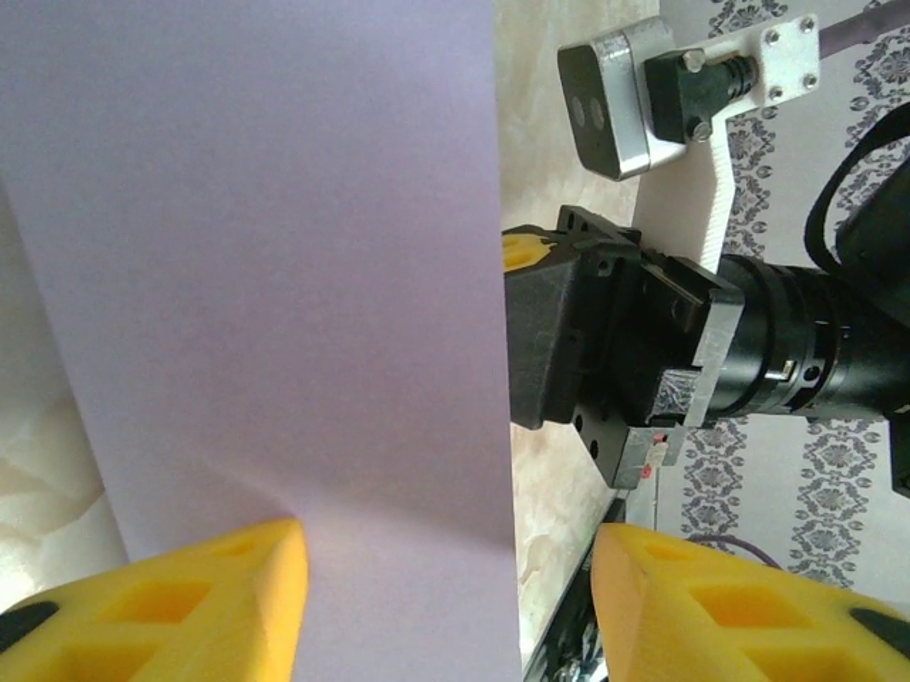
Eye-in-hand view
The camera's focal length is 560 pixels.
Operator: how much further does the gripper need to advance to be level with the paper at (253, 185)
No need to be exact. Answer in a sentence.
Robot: That'd be 1 cm.
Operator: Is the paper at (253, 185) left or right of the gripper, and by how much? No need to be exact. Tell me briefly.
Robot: From here, 3 cm to the left.
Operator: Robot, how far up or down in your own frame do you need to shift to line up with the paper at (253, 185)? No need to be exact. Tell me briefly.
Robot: 6 cm up in the tool frame.
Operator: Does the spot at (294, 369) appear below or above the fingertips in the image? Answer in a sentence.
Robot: The spot at (294, 369) appears above the fingertips in the image.
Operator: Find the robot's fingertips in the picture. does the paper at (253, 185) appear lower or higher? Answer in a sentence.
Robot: The paper at (253, 185) is higher in the picture.
